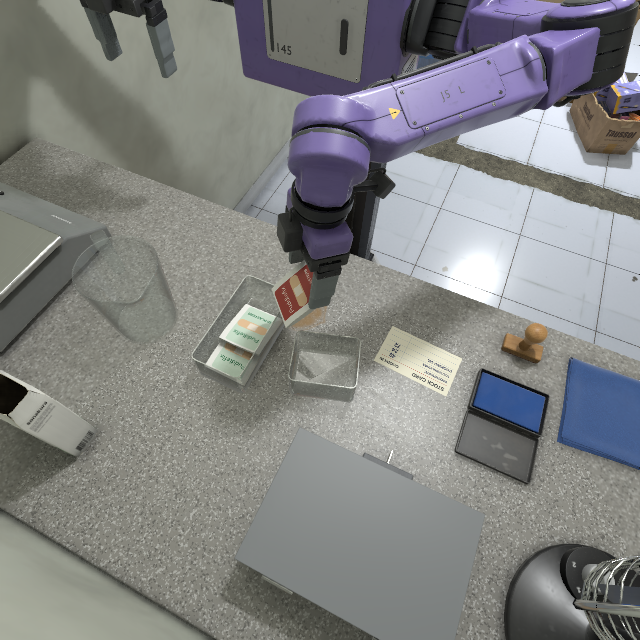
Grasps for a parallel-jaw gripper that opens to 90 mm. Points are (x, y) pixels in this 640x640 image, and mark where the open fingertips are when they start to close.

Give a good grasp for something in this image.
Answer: [[518, 326], [545, 351]]

